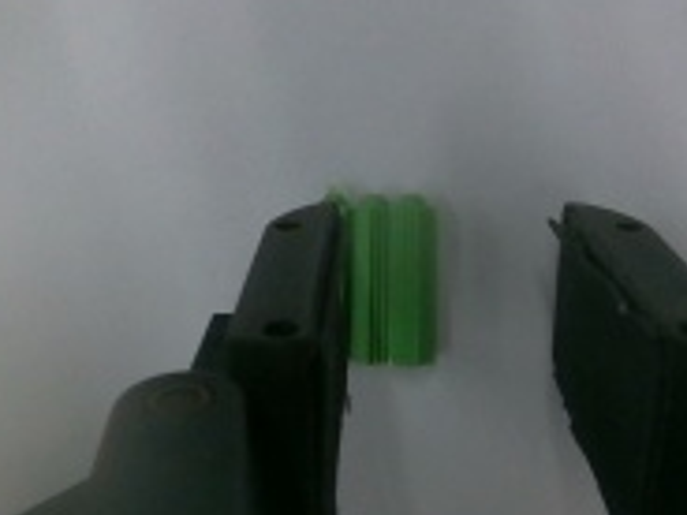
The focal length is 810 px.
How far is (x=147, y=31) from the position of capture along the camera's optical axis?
5.40 inches

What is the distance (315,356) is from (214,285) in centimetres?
6.5

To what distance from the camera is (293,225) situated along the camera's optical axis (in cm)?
9.8

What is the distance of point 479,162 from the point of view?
0.404 feet

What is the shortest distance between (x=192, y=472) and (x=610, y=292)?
0.137 feet

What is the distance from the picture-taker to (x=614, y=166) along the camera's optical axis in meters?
0.118

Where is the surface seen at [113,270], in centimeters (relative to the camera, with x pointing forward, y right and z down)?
(14.2, -3.9, 0.2)

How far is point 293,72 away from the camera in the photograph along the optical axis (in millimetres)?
131

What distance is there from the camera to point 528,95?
0.395 ft

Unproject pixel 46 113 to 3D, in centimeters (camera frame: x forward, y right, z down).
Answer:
(14.3, -5.2, -2.5)

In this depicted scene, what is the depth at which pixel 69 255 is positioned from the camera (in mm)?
144

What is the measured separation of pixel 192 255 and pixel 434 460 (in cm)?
5.2

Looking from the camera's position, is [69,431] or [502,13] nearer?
[502,13]

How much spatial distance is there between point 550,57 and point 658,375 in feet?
0.214

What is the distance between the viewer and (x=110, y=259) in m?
0.142

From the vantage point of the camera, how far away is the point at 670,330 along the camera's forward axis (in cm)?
6.7

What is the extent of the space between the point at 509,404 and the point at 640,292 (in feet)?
0.179

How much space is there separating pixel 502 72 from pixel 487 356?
43 millimetres

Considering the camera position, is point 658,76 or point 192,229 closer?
point 658,76

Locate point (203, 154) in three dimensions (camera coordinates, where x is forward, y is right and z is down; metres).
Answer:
(0.136, -0.023, -0.017)

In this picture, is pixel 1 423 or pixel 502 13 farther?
pixel 1 423
